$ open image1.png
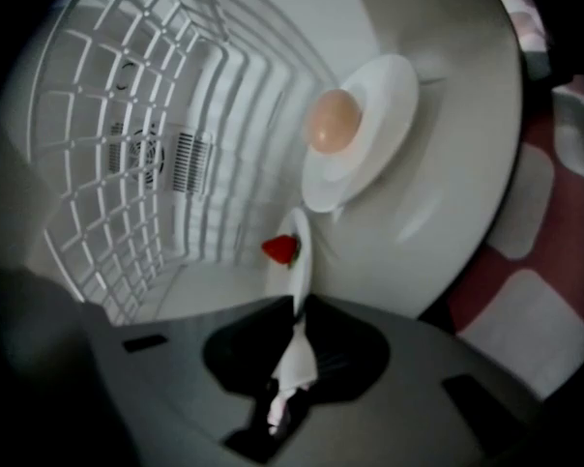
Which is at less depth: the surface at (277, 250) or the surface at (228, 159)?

The surface at (277, 250).

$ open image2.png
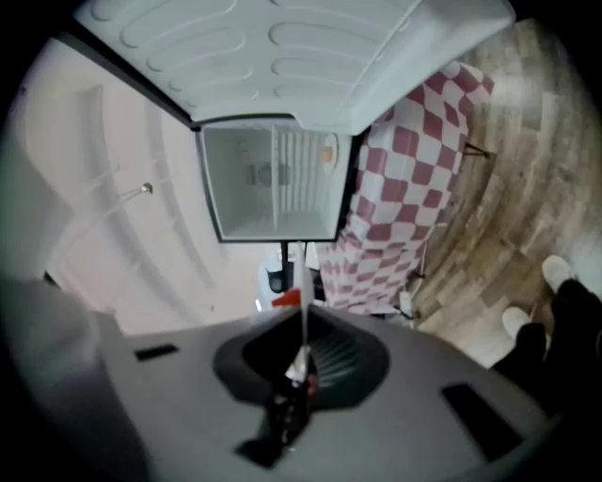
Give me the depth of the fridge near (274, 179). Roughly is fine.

454 mm.

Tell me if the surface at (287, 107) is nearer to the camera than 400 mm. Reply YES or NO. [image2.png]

YES.

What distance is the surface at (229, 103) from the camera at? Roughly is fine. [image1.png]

144 mm.

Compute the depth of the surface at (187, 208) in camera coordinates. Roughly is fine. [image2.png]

2574 mm.

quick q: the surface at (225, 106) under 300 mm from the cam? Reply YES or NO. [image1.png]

YES.

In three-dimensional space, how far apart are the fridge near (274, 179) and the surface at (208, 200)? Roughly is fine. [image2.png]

228 mm.

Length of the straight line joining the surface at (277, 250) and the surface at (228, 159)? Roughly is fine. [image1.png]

147 mm.

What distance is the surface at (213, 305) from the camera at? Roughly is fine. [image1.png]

199 mm.

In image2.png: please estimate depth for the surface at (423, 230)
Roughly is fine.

412 mm.

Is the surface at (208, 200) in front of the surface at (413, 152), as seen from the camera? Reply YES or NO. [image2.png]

NO.

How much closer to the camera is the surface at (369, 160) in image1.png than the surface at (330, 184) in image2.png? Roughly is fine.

432 mm.

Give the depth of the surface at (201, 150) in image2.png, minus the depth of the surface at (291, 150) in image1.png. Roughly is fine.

120 mm.

